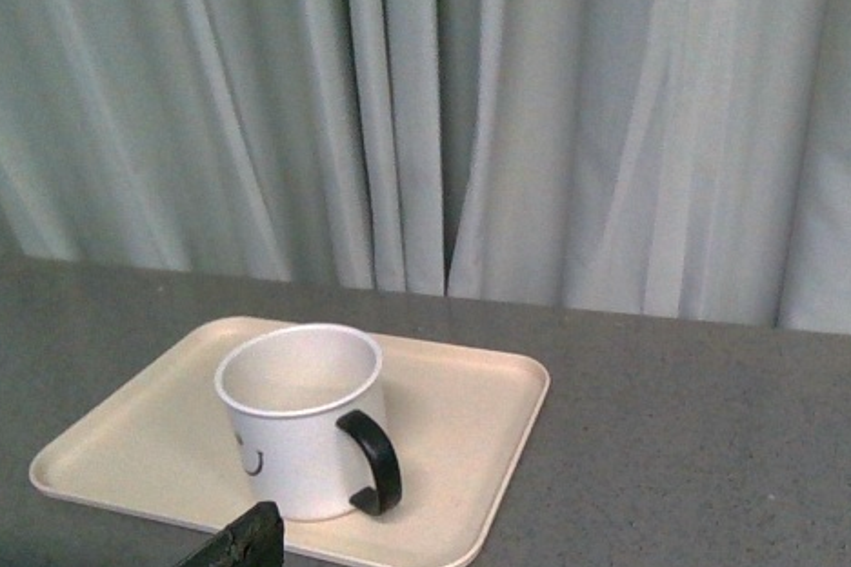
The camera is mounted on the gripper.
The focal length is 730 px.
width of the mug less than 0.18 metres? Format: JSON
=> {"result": true}
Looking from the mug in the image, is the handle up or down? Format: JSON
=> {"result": "down"}
